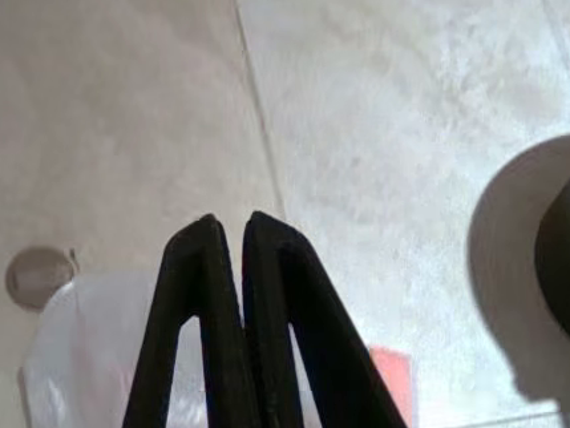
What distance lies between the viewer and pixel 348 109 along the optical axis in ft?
2.867

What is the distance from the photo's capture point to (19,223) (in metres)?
0.760

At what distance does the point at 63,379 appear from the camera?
2.107 ft

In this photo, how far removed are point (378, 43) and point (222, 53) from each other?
0.159 m

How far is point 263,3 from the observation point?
92.6cm

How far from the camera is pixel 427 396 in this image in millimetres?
744

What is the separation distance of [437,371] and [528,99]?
308 mm

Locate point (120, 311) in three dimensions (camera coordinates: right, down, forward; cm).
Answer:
(-12.9, 7.5, 65.9)

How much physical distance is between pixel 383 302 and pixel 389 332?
0.029 meters

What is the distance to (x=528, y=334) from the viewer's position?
2.559 ft

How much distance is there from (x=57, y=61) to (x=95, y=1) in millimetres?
86

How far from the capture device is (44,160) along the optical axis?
2.608 feet

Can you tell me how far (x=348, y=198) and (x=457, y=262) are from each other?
113mm

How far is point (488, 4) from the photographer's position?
3.155 ft

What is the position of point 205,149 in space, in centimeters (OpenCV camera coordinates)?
(-7.9, -6.1, 82.9)

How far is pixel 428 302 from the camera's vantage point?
781 millimetres

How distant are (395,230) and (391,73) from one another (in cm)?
17.8

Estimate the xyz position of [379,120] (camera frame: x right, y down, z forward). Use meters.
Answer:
(0.086, -0.089, 0.873)
